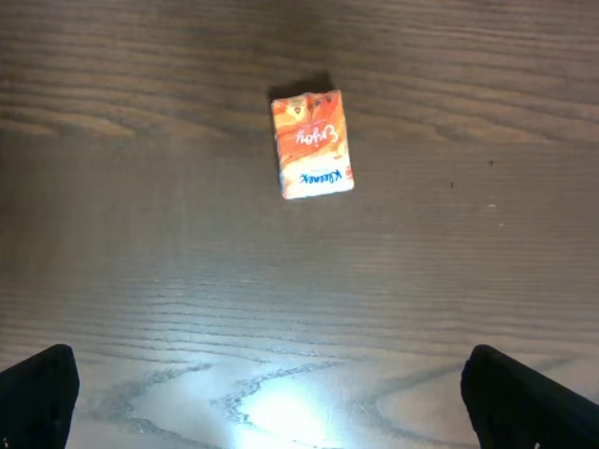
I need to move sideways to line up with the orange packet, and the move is 0.029 m right.
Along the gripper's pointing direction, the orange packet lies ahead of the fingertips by 0.230 m.
